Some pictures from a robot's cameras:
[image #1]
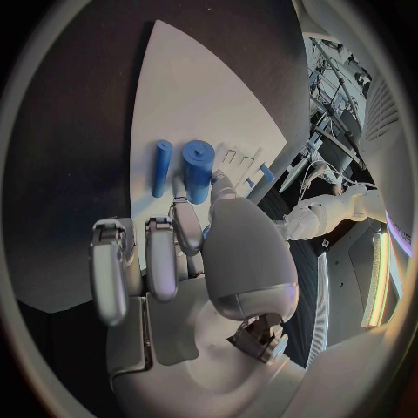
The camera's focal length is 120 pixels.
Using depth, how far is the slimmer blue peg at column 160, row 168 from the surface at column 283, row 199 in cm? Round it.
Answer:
My estimate is 263 centimetres.
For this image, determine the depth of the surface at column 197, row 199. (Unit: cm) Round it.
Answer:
Around 13 centimetres.
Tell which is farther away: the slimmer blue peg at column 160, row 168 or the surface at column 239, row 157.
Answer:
The surface at column 239, row 157, by depth.
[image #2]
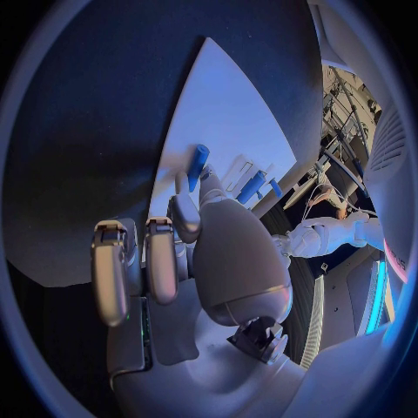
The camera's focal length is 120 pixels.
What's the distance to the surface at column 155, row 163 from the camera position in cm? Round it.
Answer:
11 centimetres from the camera.
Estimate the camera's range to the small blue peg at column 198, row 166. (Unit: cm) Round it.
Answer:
Close to 12 centimetres.
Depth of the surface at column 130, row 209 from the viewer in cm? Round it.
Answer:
The camera is 14 centimetres from the surface at column 130, row 209.
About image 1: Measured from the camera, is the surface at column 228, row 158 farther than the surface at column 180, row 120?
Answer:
Yes
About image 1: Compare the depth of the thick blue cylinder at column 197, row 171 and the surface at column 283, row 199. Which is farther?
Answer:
The surface at column 283, row 199, it's more distant.
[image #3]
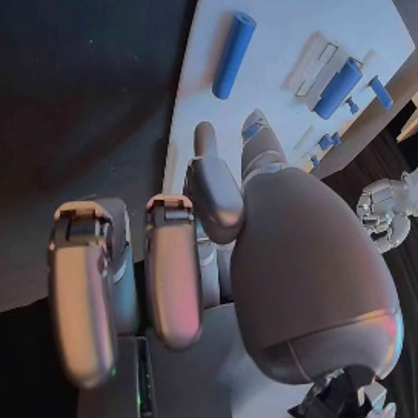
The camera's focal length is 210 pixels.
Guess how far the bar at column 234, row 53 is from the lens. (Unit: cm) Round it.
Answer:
Depth: 11 centimetres.
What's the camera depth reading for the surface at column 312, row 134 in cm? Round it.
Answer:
29 centimetres.
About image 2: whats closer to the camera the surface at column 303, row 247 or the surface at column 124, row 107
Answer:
Looks like the surface at column 124, row 107.
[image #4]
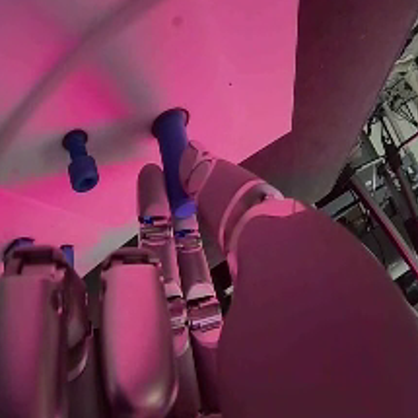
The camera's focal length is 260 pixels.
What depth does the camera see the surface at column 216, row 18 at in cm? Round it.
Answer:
Roughly 11 centimetres.
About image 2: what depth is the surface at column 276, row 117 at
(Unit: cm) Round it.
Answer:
That's 13 centimetres.
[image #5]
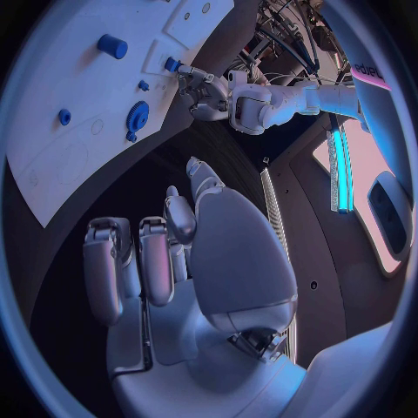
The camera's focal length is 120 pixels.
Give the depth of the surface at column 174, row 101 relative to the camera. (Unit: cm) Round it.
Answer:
That's 33 centimetres.
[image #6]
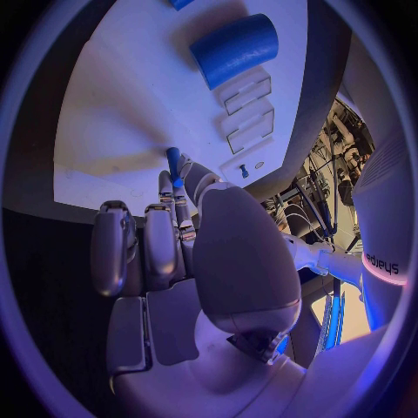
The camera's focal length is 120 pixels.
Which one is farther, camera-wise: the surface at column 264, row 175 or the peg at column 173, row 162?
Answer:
It's the surface at column 264, row 175.
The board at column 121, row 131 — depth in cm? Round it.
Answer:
The camera is 10 centimetres from the board at column 121, row 131.
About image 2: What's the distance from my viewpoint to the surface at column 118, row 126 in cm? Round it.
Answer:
Roughly 7 centimetres from the viewpoint.
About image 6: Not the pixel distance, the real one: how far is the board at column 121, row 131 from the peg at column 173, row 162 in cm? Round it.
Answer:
7 centimetres or so.
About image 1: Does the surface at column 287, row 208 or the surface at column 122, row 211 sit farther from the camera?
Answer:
The surface at column 287, row 208.
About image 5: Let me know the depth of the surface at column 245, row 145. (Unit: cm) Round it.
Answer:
It's about 270 centimetres away.
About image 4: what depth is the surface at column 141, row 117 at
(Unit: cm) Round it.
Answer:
Maybe 13 centimetres.
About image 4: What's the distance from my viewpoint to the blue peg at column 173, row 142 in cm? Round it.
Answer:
13 centimetres from the camera.
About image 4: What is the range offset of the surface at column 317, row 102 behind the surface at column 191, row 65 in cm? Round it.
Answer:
9 centimetres behind.
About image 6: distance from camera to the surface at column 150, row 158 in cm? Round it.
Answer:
Estimated at 15 centimetres.
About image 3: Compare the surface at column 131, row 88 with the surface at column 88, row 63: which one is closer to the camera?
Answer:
the surface at column 88, row 63
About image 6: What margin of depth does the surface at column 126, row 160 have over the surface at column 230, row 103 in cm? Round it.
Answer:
That's about 3 centimetres.
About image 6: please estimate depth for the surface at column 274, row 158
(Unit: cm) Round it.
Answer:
Approximately 26 centimetres.
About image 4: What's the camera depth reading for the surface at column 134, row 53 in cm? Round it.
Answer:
The surface at column 134, row 53 sits about 10 centimetres away.
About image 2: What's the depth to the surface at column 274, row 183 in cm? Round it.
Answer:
Roughly 27 centimetres.
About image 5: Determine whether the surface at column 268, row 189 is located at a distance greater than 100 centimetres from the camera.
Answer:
Yes
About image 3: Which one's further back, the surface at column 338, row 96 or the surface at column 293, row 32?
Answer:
The surface at column 338, row 96 sits farther back.
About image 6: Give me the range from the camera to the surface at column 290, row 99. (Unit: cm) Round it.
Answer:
12 centimetres or so.
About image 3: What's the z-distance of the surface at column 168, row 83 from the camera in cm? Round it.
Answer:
13 centimetres, roughly.
